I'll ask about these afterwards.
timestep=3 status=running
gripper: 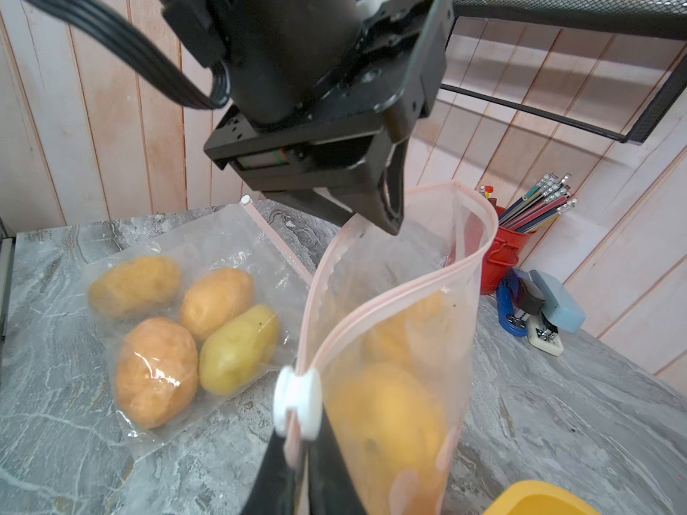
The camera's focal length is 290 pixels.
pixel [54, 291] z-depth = 299 mm
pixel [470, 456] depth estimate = 301 mm
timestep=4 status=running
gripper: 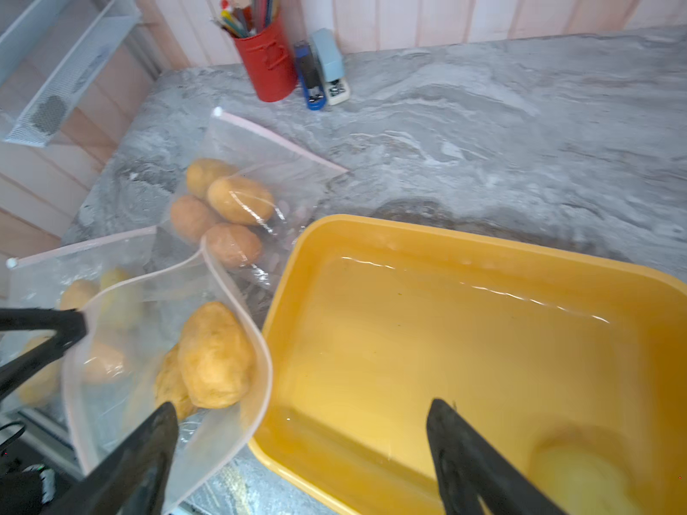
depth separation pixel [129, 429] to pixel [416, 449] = 71 mm
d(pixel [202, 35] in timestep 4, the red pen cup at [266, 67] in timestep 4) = 257 mm
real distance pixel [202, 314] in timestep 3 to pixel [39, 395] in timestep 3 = 148 mm
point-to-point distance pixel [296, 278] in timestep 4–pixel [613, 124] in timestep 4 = 444 mm
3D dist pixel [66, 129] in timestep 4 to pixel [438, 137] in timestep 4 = 747 mm
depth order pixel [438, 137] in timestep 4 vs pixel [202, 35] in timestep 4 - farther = Pixel [202, 35] in timestep 4
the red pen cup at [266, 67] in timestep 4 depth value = 493 mm
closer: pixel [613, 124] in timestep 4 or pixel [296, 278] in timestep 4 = Pixel [296, 278] in timestep 4
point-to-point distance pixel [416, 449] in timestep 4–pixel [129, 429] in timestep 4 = 271 mm
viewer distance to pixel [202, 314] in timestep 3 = 277 mm
